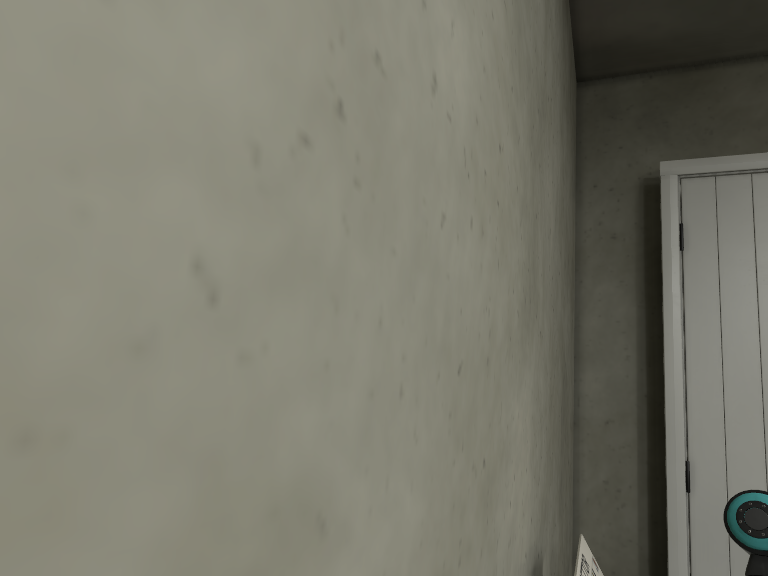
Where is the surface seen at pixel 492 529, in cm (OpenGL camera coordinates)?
(10.5, -23.3, -50.4)

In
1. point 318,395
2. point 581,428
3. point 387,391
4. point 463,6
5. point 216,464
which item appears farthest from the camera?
point 581,428

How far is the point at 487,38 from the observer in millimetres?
485

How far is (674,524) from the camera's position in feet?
5.052

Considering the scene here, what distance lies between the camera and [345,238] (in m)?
0.219

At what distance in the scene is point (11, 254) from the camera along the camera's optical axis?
0.096 m

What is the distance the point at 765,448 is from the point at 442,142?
5.458 ft

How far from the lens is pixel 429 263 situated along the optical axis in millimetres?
324

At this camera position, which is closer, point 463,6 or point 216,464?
point 216,464

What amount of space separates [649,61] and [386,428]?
80.75 inches

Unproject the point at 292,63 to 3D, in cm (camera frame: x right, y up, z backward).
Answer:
(-3.2, 7.8, -18.2)

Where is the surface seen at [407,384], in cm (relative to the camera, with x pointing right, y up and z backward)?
(1.3, -5.3, -28.7)

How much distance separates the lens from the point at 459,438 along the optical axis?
390 millimetres

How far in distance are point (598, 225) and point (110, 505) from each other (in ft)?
6.501

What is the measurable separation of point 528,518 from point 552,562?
438mm

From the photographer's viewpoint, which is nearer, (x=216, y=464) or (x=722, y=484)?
(x=216, y=464)

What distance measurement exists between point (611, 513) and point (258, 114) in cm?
190.9

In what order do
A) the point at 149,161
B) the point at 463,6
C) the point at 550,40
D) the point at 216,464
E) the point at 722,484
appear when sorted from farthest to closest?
the point at 722,484, the point at 550,40, the point at 463,6, the point at 216,464, the point at 149,161

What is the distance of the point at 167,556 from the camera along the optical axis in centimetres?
13.0

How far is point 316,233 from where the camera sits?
0.646 ft

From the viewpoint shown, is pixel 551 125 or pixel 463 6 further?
pixel 551 125

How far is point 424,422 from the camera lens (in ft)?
1.032

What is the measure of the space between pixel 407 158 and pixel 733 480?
5.606ft
